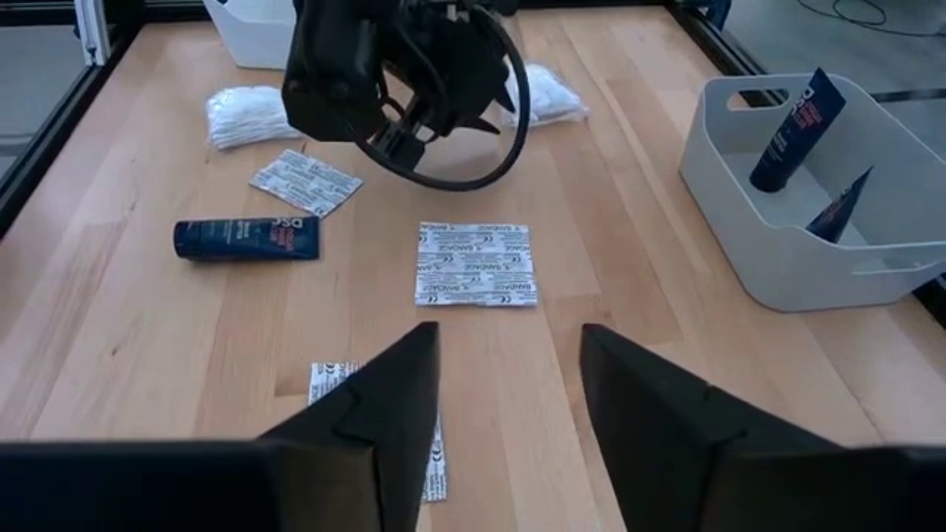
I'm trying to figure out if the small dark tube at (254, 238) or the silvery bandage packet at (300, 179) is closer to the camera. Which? The small dark tube.
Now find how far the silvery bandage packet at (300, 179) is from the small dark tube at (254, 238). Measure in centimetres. 9 cm.
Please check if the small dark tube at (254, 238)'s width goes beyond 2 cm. Yes.
